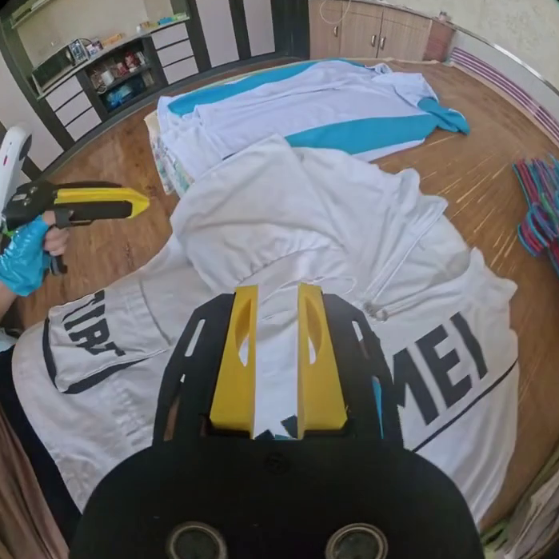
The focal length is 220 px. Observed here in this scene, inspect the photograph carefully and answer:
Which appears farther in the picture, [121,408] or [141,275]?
[141,275]

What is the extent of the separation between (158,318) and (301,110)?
0.556 m

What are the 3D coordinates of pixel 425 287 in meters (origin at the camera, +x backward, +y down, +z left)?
(-0.271, 0.009, -0.202)

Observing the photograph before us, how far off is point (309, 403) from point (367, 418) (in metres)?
0.019

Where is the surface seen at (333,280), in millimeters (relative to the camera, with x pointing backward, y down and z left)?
(-278, 1, -68)

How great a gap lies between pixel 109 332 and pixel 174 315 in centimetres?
9.3

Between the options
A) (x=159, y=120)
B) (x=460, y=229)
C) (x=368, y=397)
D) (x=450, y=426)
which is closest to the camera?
(x=368, y=397)

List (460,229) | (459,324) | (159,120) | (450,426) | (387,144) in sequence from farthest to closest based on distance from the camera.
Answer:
(159,120) → (387,144) → (460,229) → (459,324) → (450,426)

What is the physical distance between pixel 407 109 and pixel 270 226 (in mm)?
601

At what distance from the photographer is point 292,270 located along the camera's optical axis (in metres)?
0.286

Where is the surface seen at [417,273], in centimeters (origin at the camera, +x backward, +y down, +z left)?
(-28.0, -1.0, -19.3)

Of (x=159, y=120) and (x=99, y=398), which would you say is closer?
(x=99, y=398)

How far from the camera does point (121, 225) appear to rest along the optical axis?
3.999 ft

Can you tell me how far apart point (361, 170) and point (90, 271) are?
5.012ft

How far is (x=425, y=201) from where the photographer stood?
12.28 inches

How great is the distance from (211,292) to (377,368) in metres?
0.252

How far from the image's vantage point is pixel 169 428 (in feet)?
0.175

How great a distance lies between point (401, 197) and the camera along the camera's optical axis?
323mm

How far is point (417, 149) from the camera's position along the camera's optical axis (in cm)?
40.4

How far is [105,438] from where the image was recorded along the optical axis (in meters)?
0.182

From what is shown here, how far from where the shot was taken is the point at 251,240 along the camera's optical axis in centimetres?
31.0

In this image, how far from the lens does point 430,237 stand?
29.5cm

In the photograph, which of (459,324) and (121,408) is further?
(459,324)
